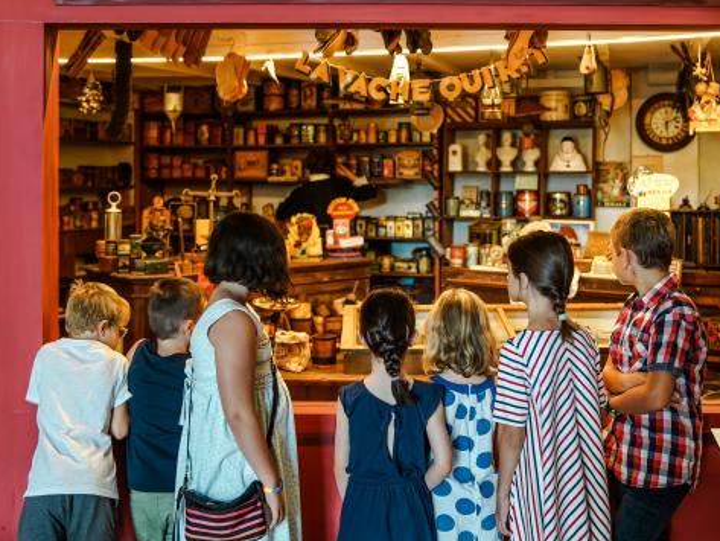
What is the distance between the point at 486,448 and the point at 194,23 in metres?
1.77

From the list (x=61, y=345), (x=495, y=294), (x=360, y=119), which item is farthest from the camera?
(x=360, y=119)

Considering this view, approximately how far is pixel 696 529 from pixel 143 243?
5.14 m

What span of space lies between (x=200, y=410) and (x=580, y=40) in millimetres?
5918

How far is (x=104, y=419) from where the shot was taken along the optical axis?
3.14 meters

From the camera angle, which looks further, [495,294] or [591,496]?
[495,294]

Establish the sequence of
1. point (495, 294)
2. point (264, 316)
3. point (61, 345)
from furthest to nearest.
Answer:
point (495, 294) → point (264, 316) → point (61, 345)

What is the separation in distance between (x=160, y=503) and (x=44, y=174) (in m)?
1.22

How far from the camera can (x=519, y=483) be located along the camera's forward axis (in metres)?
2.72

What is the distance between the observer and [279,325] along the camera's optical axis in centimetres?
616

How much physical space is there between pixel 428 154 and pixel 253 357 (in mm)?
7817

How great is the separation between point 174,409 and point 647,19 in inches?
81.2

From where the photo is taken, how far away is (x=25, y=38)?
3.45 m

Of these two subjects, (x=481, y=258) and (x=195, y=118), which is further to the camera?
(x=195, y=118)

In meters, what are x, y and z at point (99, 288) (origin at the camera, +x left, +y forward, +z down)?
(0.86, 3.29, 0.06)

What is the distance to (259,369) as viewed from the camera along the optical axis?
9.03 feet

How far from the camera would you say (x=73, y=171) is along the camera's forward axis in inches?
419

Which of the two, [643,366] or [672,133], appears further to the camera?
[672,133]

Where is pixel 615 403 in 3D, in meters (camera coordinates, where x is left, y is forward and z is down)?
(-0.73, 2.82, 0.38)

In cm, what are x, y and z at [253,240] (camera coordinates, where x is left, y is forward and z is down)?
(29, 266, -8)

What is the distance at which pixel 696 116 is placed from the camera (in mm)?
7245

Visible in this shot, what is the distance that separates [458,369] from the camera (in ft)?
9.49

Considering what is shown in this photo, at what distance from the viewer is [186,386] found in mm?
2766
